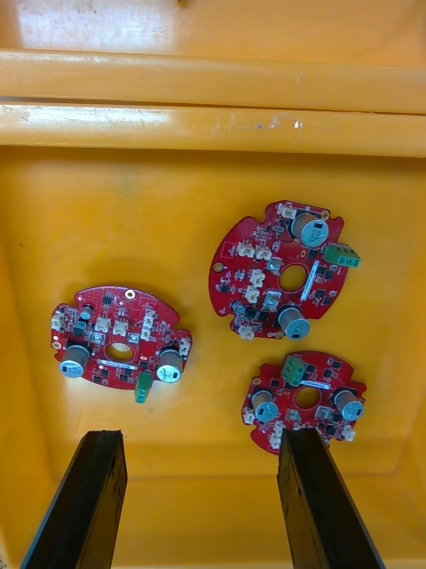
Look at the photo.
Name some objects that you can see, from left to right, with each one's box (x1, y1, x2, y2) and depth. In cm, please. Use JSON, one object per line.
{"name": "yellow plastic bin", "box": [0, 0, 426, 569], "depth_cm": 13.2}
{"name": "red circuit board", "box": [51, 286, 192, 390], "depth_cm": 22.6}
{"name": "red circuit board", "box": [209, 201, 348, 339], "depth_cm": 21.0}
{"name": "red circuit board", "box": [241, 351, 367, 455], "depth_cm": 25.4}

